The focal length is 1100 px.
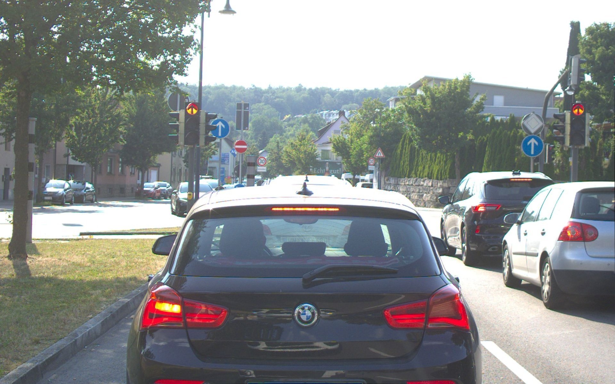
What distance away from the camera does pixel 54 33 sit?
1536cm

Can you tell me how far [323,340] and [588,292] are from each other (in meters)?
7.80

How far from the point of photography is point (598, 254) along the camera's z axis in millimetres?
11975

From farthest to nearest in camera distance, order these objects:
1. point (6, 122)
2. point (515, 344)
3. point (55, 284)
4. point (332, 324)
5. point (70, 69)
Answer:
point (6, 122), point (70, 69), point (55, 284), point (515, 344), point (332, 324)

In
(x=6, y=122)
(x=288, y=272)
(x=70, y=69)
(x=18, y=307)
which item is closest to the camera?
(x=288, y=272)

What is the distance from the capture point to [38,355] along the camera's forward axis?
28.1 ft

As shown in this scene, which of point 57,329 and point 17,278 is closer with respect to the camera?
point 57,329

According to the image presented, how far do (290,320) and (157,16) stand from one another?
14850 mm

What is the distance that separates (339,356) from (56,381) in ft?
12.2

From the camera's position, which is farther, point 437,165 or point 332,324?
point 437,165

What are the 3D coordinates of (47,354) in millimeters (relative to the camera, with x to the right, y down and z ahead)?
(-2002, 1287, 8532)

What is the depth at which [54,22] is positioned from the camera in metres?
15.0

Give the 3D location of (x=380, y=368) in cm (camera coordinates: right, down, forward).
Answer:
(34, 80, 490)

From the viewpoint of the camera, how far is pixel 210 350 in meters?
4.89

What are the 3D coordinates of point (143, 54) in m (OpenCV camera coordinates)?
(-2.39, -1.96, 16.21)

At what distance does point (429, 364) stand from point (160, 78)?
12660 mm

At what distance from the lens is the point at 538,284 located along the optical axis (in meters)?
13.6

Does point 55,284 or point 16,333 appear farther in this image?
point 55,284

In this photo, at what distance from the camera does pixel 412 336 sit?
4.98m

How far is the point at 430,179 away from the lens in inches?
2817

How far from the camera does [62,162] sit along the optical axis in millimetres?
78377

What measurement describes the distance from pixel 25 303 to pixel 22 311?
730mm

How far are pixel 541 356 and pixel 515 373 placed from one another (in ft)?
3.14
